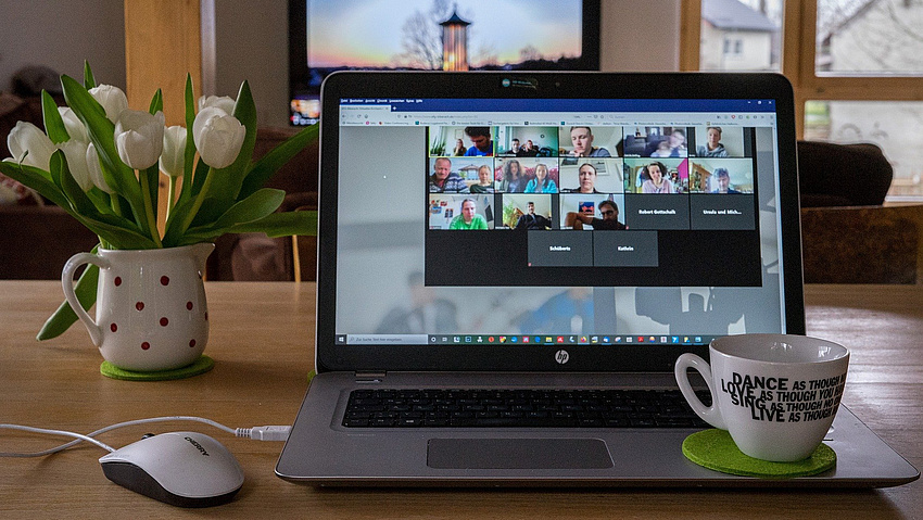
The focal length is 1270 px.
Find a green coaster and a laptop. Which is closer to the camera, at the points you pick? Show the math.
Green coaster: pixel (748, 466), depth ≈ 80.0 cm
Laptop: pixel (545, 276), depth ≈ 101.3 cm
Compare the depths: 80.0 < 101.3
Closer to the camera: green coaster
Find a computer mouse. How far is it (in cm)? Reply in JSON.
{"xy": [176, 469], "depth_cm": 78.1}
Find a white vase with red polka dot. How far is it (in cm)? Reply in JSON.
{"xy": [146, 305], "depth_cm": 103.6}
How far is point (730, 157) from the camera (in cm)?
102.3
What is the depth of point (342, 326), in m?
1.01
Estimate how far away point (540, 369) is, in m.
1.00
